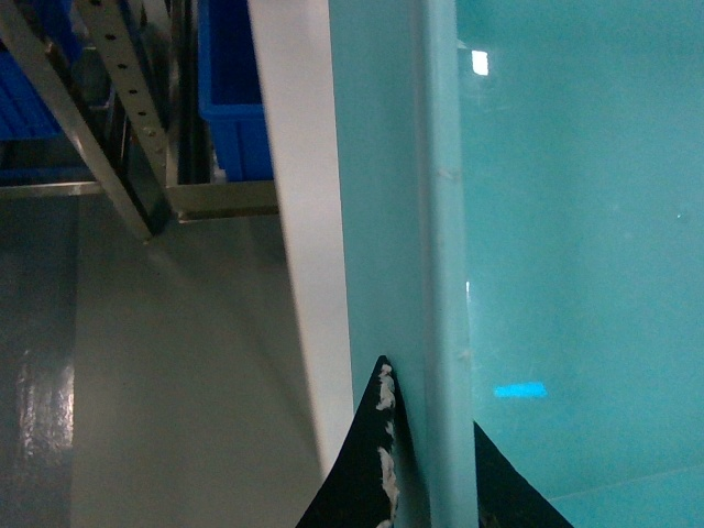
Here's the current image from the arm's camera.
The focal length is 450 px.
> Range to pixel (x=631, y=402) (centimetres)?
Approximately 18.4 cm.
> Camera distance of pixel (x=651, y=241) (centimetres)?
Estimated at 18.9 cm.
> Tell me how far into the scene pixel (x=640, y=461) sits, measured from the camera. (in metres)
0.184 m or so.
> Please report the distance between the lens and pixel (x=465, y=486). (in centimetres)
Its depth is about 6.2 cm.
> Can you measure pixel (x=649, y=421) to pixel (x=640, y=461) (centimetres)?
1.7 cm or so.
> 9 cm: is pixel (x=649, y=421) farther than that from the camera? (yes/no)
Yes
